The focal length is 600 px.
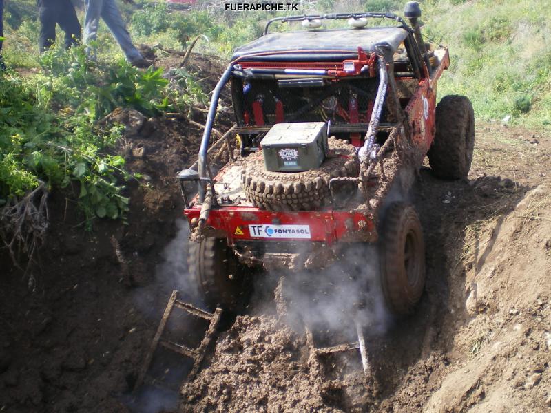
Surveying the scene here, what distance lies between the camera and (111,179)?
5.80 m

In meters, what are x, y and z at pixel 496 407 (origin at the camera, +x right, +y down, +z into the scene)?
(1.31, 1.20, 3.59)

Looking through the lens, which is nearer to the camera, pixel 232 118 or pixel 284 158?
pixel 284 158

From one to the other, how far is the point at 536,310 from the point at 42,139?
4.47 meters

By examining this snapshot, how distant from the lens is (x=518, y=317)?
4102 millimetres

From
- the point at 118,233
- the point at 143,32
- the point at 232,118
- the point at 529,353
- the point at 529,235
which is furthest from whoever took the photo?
the point at 143,32

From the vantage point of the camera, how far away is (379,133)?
206 inches

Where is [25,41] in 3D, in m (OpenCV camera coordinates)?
(-4.35, -2.87, 10.51)

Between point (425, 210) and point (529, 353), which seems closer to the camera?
point (529, 353)

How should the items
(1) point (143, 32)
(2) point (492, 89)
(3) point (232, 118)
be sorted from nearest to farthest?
1. (3) point (232, 118)
2. (2) point (492, 89)
3. (1) point (143, 32)

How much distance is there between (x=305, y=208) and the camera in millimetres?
4234

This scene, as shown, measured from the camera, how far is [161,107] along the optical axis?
7.14m

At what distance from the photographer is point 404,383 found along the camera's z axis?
14.2ft

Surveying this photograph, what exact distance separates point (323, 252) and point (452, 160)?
2.54 m

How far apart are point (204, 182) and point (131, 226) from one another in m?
1.54

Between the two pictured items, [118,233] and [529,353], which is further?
[118,233]

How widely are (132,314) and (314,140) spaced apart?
2311mm

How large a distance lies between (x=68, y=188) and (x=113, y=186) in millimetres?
412

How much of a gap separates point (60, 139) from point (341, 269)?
300 cm

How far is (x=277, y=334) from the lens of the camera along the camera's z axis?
4.72m

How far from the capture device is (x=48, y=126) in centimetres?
580

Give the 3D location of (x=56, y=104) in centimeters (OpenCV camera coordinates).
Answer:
(-239, -111, 658)

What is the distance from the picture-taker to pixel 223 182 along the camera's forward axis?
195 inches
